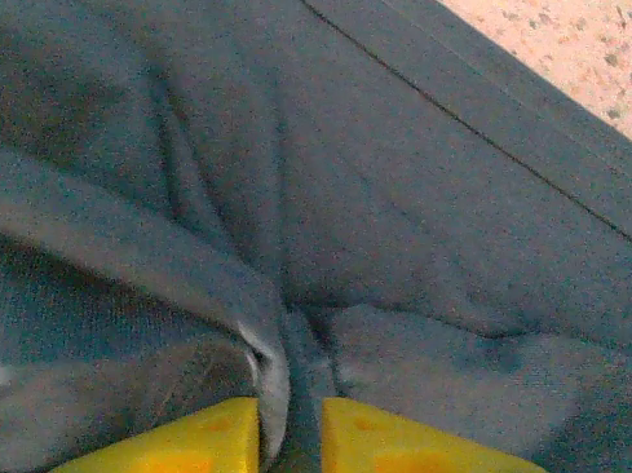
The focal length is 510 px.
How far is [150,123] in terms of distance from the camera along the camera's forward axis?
0.411 feet

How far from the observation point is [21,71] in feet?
0.392

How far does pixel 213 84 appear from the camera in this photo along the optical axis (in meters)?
0.143

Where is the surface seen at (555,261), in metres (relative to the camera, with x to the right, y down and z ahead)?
(0.078, 0.008, 0.170)

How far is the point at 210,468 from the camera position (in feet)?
0.219

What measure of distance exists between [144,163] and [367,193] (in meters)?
0.070

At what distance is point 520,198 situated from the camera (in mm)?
168

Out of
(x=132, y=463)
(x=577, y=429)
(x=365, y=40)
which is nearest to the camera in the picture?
(x=132, y=463)

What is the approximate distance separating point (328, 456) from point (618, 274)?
134mm

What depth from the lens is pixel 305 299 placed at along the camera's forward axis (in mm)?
155

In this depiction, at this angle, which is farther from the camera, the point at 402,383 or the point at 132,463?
the point at 402,383

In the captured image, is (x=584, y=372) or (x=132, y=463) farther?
(x=584, y=372)

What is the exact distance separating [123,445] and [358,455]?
3.4 centimetres

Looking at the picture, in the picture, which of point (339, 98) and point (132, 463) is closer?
point (132, 463)

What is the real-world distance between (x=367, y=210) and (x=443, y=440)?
0.095 meters

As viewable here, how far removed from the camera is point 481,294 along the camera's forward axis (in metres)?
0.167

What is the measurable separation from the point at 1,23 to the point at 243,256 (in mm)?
84

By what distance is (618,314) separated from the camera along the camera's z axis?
0.566 ft

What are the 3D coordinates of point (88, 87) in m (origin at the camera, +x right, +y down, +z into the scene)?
(-0.056, -0.037, 0.120)

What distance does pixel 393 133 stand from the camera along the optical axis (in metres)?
0.163

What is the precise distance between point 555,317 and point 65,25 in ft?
0.551

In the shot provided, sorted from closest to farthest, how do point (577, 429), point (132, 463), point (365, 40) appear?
point (132, 463), point (577, 429), point (365, 40)

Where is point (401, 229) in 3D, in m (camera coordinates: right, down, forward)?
(0.027, -0.002, 0.163)
